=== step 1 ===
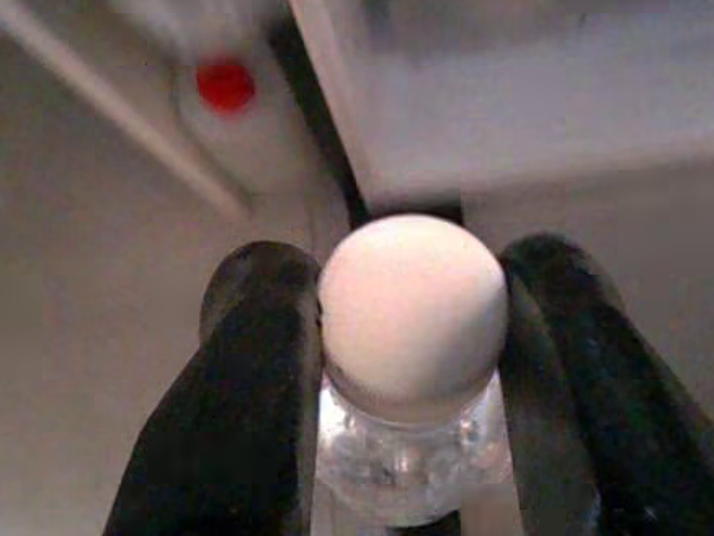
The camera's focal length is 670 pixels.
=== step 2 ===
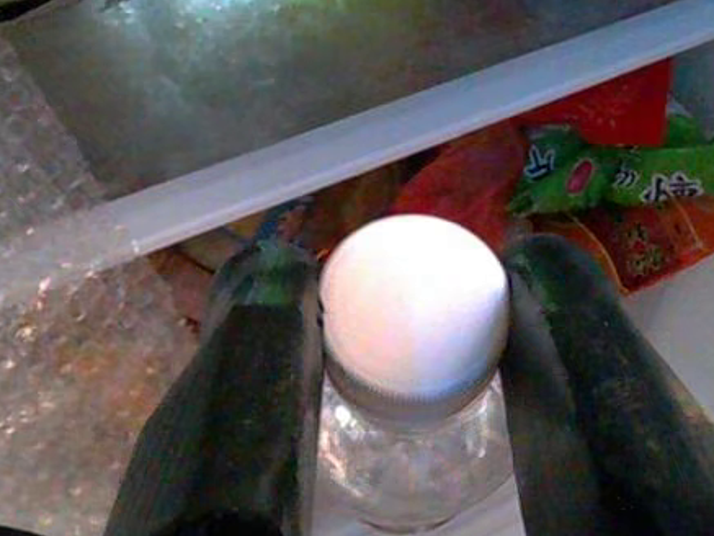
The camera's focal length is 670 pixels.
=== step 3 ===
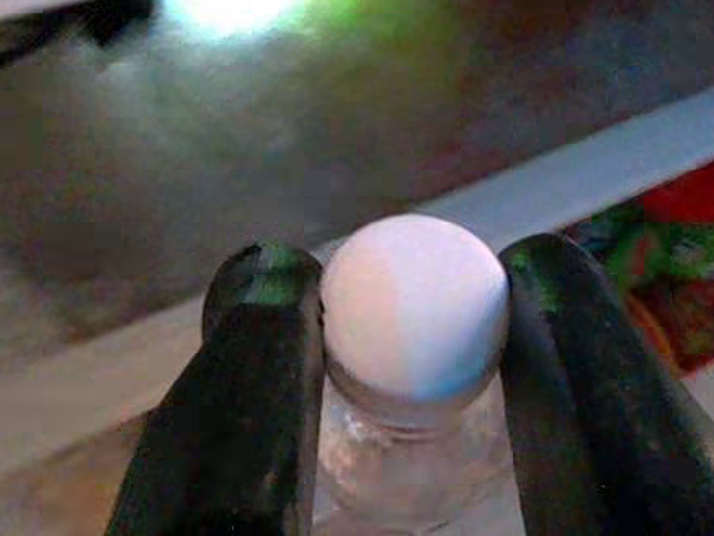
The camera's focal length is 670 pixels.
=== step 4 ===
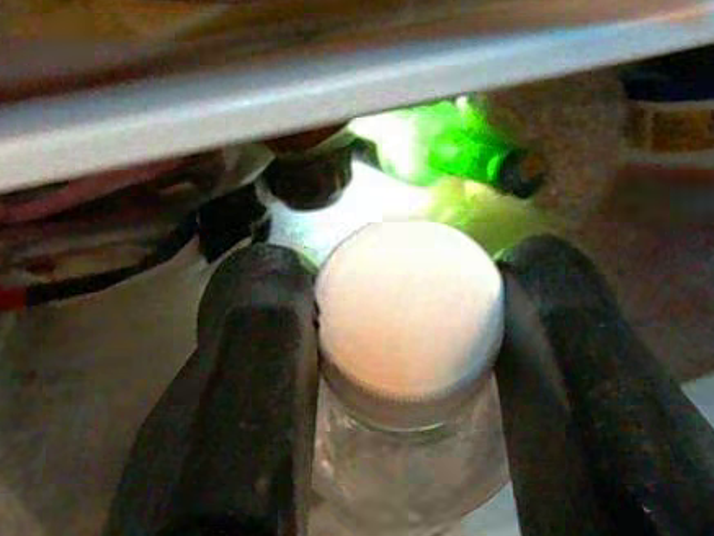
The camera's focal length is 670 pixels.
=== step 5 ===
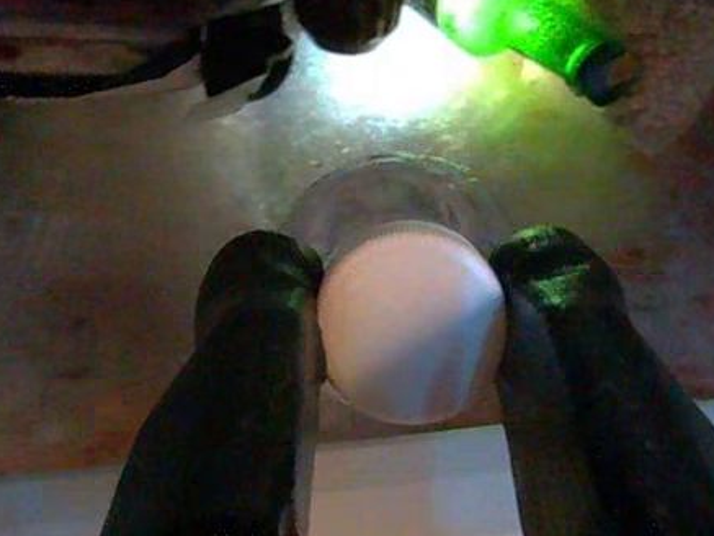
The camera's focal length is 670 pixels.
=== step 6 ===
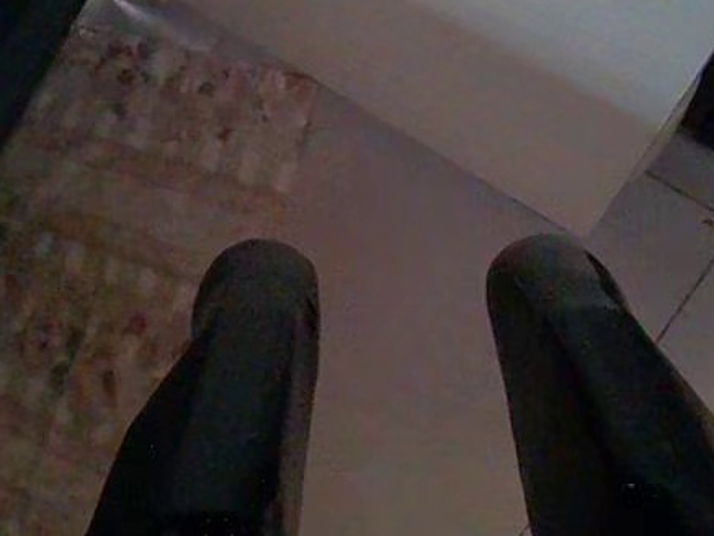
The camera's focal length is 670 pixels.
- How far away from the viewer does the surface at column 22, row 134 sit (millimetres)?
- 825 millimeters, roughly.
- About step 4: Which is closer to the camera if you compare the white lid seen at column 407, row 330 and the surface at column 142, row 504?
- The nearer one is the surface at column 142, row 504.
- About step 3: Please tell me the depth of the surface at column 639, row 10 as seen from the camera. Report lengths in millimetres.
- 386 millimeters from the camera.
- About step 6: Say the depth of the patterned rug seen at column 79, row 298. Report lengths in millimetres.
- I'd estimate 772 millimeters.
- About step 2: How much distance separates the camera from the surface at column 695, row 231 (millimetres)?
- Maybe 497 millimeters.
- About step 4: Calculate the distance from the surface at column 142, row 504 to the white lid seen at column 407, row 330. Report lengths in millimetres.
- 40 millimeters
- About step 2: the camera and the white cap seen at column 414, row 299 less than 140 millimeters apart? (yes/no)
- yes
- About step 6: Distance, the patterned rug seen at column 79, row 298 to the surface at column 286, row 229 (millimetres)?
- Somewhere around 269 millimeters.
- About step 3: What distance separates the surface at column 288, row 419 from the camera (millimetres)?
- Depth: 65 millimeters.
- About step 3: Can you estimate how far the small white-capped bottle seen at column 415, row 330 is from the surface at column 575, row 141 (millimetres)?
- Roughly 271 millimeters.
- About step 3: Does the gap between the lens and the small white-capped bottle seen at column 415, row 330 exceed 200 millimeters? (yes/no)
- no
